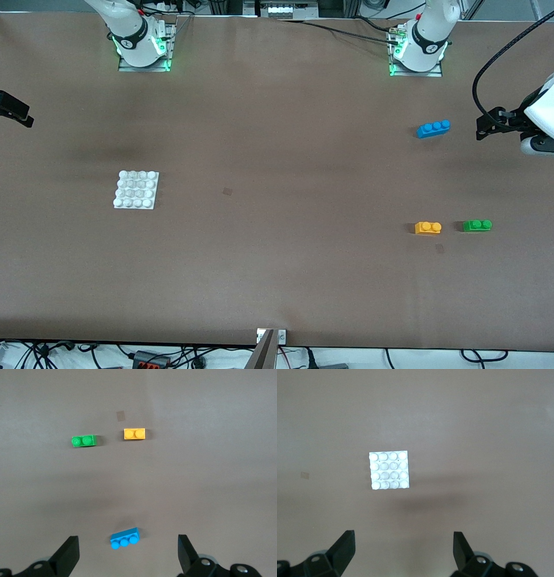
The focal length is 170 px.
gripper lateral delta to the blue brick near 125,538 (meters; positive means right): -0.040
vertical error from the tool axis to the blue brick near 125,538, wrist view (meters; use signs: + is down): 0.187
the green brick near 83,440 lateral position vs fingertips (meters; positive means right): -0.155
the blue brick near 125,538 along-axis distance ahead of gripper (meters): 0.385
